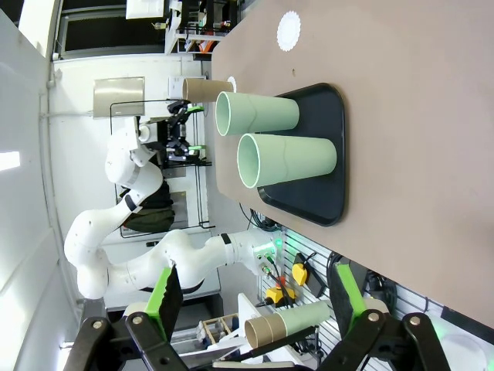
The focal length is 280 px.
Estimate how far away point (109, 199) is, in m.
3.898
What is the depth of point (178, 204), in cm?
404.0
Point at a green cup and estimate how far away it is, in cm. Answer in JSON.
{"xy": [268, 158], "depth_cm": 40.8}
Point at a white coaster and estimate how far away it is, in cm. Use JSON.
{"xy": [289, 27], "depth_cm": 54.4}
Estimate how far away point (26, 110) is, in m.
2.708
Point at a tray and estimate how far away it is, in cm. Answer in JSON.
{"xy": [314, 199], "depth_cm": 55.3}
